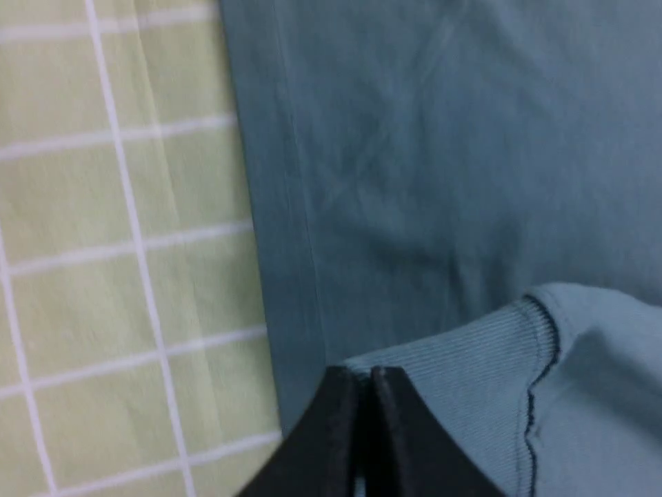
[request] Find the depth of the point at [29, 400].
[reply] Roughly 23.2 centimetres from the viewpoint.
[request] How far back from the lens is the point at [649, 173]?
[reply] Maybe 27.2 centimetres.
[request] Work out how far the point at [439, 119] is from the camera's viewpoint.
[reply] Maybe 25.8 centimetres.
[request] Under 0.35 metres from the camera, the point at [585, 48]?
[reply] Yes.
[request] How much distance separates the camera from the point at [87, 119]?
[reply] Maybe 23.8 centimetres.
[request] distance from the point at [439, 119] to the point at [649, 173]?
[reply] I get 9.8 centimetres.
